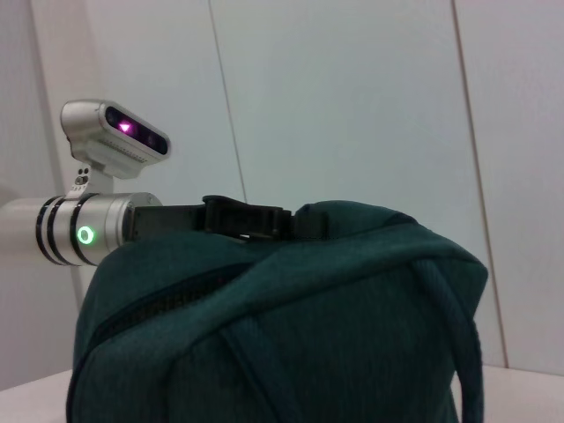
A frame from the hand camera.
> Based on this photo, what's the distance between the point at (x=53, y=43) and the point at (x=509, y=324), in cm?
Roughly 110.8 cm.
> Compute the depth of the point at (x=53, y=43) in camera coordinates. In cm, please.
Roughly 118.9 cm.
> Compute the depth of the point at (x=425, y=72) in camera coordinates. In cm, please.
Roughly 50.9 cm.
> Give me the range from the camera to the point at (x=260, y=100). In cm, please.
Roughly 69.3 cm.
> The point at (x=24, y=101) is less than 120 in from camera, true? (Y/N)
Y.
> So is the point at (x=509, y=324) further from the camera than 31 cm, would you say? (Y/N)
Y.
